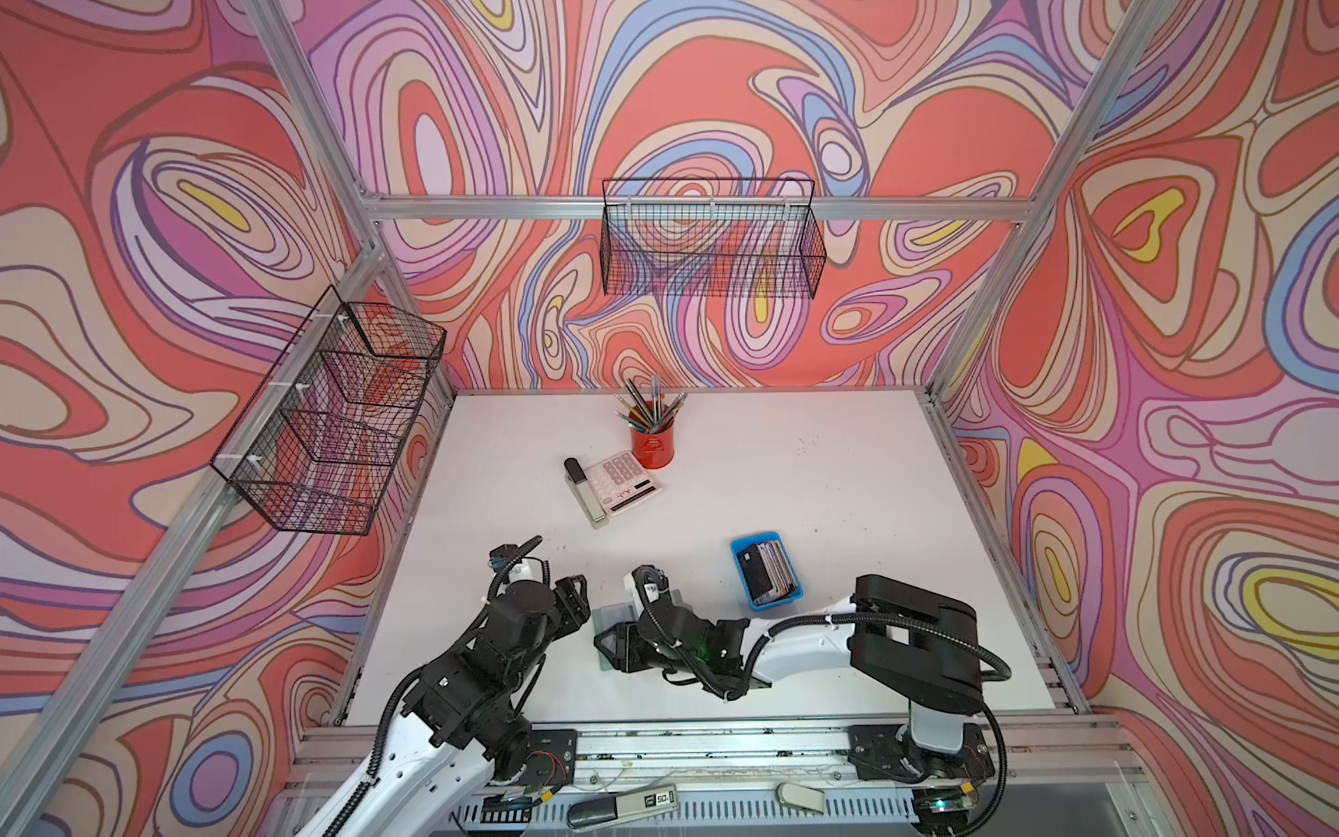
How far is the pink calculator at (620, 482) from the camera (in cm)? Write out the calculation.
Endpoints: (595, 495), (645, 470)
Physical span ≈ 11.7 cm
Span in the image = √((645 − 595)² + (495 − 470)²) = 56 px
Focal length ≈ 510 px
Depth = focal length × physical span / span in the image = 510 × 11.7 / 56 = 106.6 cm
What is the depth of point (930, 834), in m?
0.691
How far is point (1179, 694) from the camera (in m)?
0.676
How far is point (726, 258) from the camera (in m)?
1.043
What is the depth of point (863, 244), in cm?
101.5
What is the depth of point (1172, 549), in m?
0.682
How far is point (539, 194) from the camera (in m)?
0.928
